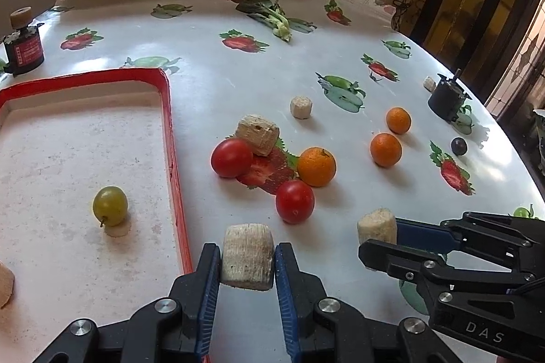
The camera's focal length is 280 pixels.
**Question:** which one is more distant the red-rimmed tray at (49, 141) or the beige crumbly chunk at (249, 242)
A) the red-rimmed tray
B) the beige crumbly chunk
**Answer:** A

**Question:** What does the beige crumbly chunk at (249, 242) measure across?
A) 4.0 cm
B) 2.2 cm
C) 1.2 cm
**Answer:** B

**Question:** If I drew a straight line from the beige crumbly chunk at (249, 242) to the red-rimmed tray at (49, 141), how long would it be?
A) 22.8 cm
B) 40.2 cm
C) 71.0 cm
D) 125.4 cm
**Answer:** A

